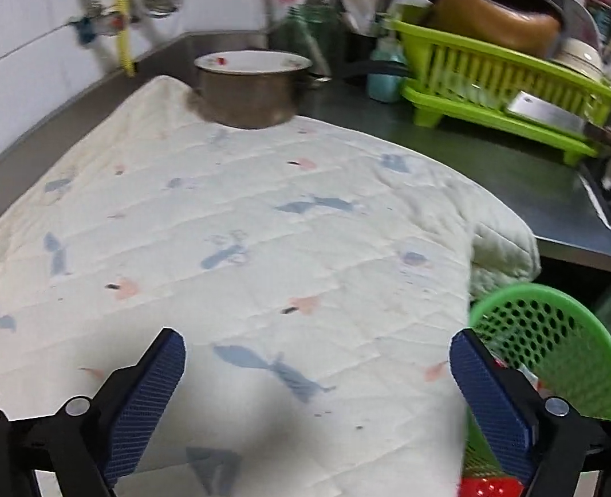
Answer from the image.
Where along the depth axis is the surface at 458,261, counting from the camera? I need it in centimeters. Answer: 34.5 centimeters
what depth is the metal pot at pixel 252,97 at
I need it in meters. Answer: 0.479 meters
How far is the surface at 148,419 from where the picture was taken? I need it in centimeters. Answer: 8.5 centimeters
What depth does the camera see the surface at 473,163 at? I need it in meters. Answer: 0.489 meters
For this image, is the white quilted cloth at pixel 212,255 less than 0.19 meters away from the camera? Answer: no
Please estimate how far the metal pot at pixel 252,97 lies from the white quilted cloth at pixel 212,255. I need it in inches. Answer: 10.3 inches
